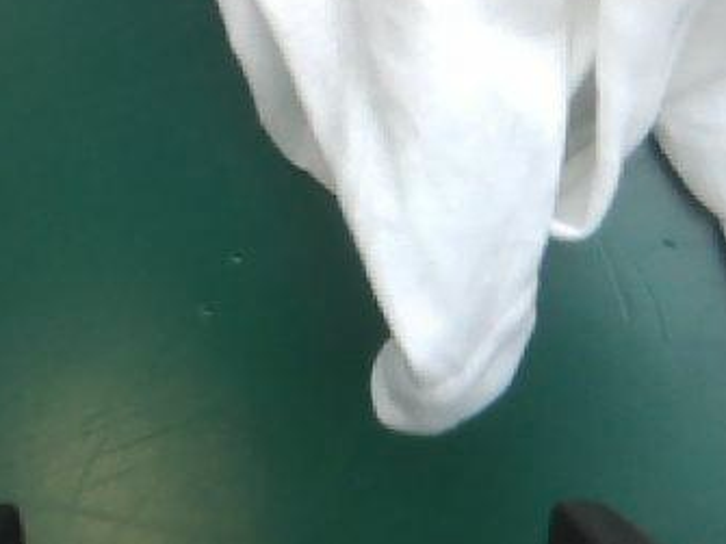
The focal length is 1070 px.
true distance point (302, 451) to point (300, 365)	19 mm
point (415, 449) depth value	225 mm
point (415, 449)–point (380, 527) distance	18 mm
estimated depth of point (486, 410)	223 mm
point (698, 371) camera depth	217 mm
